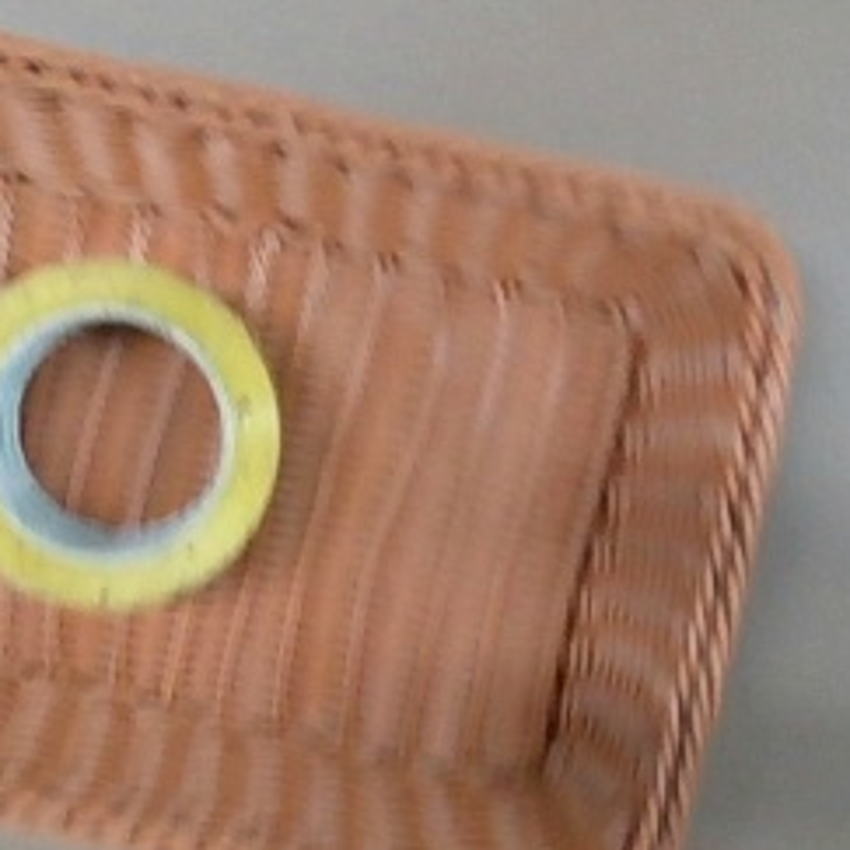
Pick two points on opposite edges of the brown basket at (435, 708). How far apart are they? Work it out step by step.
True size ~ 24.2 cm
Edge pixels: (117, 844), (292, 98)
Apparent size = sqrt((292 - 117)**2 + (844 - 98)**2) = 766 px
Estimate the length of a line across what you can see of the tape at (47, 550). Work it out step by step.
True size ~ 10.9 cm
Edge pixels: (103, 264), (103, 606)
Apparent size = 606 - 264 = 342 px
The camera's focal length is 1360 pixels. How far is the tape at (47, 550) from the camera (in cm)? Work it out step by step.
Distance = focal length * true size / apparent size = 1360 * 10.9 / 342 = 43.3 cm
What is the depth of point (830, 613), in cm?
49.0
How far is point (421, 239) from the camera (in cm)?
46.2
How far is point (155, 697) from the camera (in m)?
0.492
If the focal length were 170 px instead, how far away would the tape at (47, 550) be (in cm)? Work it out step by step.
Distance = focal length * true size / apparent size = 170 * 10.9 / 342 = 5.4 cm
